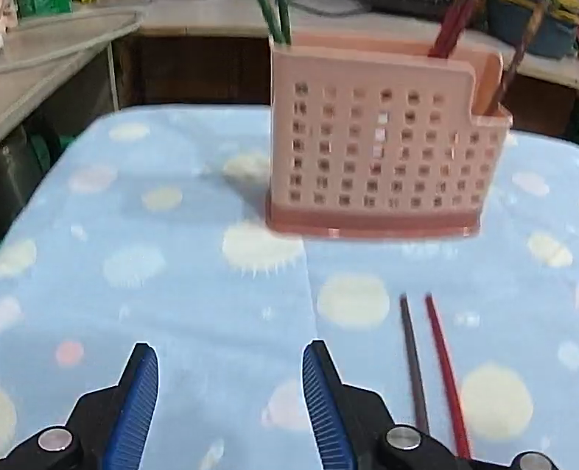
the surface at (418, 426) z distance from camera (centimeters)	23.2
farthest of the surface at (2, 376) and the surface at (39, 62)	surface at (39, 62)
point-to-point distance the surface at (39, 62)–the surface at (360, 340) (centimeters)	49.5
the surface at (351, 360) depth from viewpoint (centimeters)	26.7
